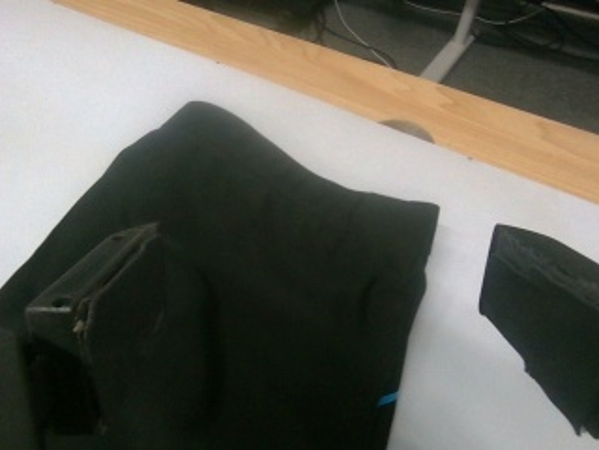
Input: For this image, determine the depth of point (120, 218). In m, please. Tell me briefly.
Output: From the viewpoint of this photo, point (120, 218) is 0.208 meters away.
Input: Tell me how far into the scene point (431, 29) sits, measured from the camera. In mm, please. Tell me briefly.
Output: From where the picture was taken, point (431, 29) is about 1613 millimeters away.
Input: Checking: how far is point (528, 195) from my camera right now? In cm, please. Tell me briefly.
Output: The camera is separated from point (528, 195) by 24.8 centimeters.
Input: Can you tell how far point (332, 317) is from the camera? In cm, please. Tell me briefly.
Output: Point (332, 317) is at a depth of 18.4 centimeters.
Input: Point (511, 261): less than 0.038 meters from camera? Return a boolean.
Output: False
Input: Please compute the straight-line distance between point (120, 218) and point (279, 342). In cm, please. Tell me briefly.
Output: The straight-line distance between point (120, 218) and point (279, 342) is 10.5 centimeters.
